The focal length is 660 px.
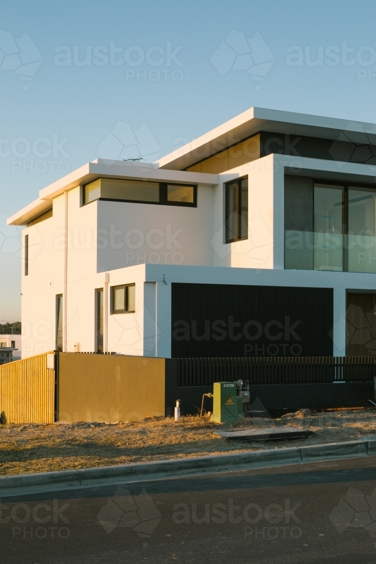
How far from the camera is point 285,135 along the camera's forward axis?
20359 millimetres

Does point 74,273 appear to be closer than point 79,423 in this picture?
No

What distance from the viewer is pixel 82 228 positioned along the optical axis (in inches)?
883

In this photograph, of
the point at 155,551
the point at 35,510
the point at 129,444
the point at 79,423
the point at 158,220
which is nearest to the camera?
the point at 155,551

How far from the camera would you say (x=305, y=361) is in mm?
16375

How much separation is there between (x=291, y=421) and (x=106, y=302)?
28.0 ft

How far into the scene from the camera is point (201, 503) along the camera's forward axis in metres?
7.29

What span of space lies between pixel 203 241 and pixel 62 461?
13.9 metres

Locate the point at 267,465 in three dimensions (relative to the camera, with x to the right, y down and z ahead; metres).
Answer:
(1.17, 2.70, 9.70)

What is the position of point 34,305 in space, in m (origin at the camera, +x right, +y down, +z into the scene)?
(-6.65, 1.04, 28.50)

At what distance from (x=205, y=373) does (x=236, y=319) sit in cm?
296

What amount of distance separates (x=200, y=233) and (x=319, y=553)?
17234 millimetres

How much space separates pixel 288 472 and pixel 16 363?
16643mm

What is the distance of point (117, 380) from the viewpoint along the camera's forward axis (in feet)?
56.3

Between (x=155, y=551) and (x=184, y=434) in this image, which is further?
(x=184, y=434)

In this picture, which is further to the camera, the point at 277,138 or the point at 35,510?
the point at 277,138

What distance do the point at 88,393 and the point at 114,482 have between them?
1036cm

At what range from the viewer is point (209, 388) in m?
15.1

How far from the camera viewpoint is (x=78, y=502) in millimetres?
7414

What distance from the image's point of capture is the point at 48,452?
33.2 feet

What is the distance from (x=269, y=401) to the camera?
619 inches

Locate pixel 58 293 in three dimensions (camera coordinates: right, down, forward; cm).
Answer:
(-484, 43, 2472)

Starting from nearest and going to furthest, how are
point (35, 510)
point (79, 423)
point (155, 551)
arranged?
1. point (155, 551)
2. point (35, 510)
3. point (79, 423)
